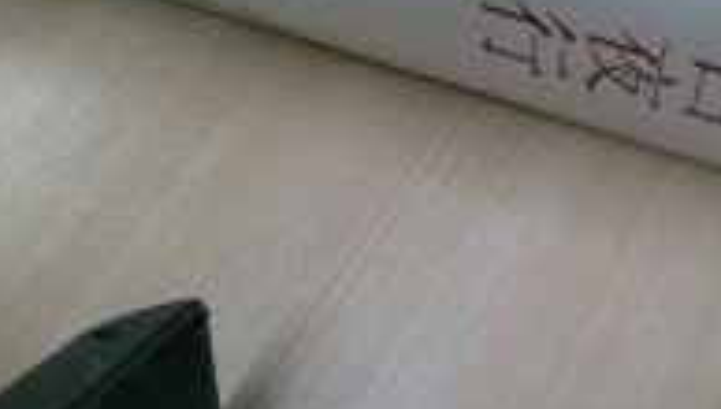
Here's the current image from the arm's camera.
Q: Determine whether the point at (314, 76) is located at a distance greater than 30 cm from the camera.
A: no
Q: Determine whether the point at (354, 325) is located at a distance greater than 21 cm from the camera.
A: no
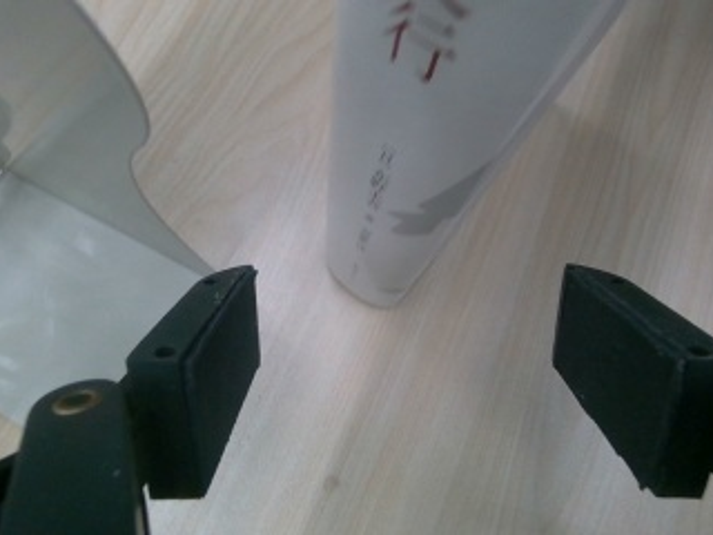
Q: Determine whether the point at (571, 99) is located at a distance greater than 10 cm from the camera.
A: yes
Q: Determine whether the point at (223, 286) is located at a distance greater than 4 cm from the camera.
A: yes
